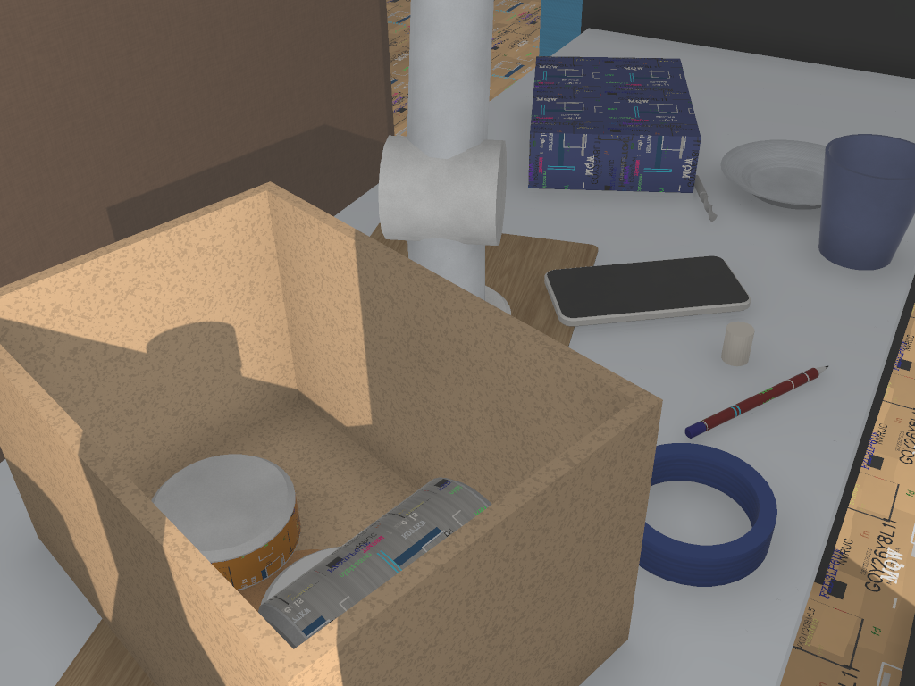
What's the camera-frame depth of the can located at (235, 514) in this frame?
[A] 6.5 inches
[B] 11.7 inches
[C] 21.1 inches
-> C
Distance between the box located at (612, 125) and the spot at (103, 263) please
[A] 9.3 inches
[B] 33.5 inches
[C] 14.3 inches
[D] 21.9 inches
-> D
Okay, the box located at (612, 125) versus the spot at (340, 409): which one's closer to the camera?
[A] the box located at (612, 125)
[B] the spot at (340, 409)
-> B
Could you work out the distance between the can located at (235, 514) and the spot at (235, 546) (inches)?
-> 0.9 inches
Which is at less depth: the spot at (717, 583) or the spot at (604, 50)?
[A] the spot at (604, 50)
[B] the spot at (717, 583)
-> B
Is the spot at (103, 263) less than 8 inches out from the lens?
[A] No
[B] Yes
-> A
